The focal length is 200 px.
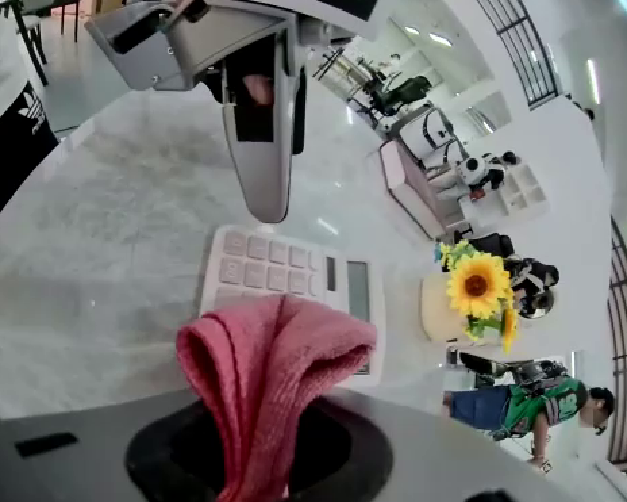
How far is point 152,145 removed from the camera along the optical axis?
13.3 cm

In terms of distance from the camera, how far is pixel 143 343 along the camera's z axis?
8.8 cm

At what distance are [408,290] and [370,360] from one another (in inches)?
8.73

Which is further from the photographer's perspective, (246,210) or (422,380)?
(422,380)

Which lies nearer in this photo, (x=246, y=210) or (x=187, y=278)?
(x=187, y=278)

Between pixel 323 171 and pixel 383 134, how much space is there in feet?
12.66

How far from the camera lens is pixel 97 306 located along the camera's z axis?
0.07m

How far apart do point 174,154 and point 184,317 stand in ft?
0.46

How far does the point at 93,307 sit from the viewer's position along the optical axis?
7.3 cm

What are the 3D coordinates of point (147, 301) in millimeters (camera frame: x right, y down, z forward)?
(-103, 30, 98)

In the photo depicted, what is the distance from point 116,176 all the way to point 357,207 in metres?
0.29

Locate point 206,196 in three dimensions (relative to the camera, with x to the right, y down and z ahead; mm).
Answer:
(-87, -47, 153)

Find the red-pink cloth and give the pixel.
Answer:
(265, 363)

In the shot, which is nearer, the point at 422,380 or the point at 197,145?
the point at 197,145

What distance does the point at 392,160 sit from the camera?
1.447 ft

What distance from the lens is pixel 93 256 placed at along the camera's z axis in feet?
0.27

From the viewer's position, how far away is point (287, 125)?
0.306ft

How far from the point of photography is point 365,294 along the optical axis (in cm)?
18.3
